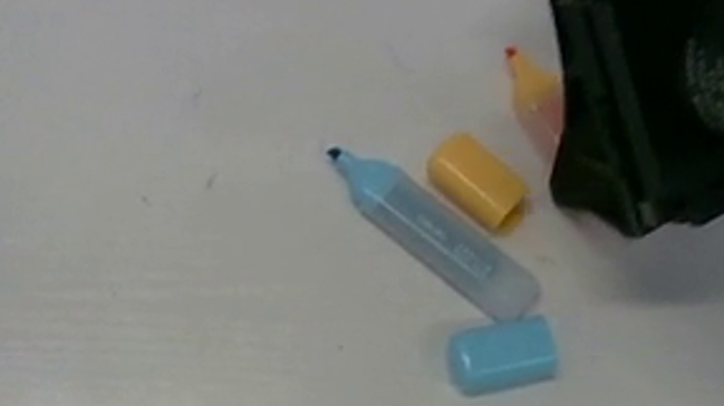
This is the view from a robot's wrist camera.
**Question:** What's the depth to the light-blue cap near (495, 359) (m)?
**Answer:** Approx. 0.384 metres.

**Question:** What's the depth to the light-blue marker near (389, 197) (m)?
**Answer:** Approx. 0.401 metres.

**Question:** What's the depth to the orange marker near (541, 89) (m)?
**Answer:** Approx. 0.428 metres.

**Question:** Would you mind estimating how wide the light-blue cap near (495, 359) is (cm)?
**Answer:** Approx. 2.7 centimetres.

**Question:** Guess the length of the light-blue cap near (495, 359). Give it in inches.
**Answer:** Approx. 1.6 inches.

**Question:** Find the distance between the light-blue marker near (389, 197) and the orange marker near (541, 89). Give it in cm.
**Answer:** Approx. 8.8 centimetres.

